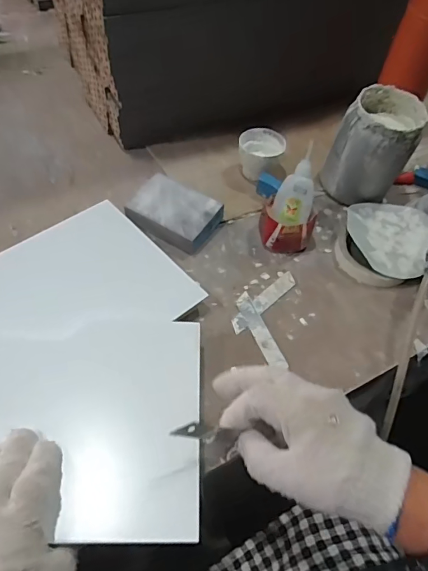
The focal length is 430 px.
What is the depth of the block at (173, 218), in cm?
51.7
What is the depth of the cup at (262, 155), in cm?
58.6
